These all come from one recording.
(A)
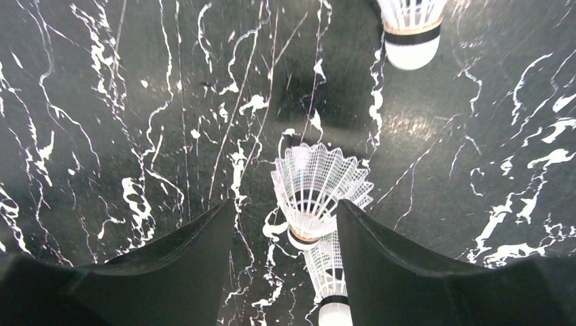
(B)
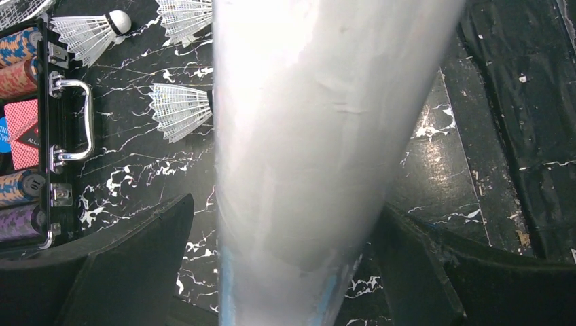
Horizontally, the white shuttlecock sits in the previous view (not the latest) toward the right.
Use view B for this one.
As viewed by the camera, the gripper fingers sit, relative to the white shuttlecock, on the right.
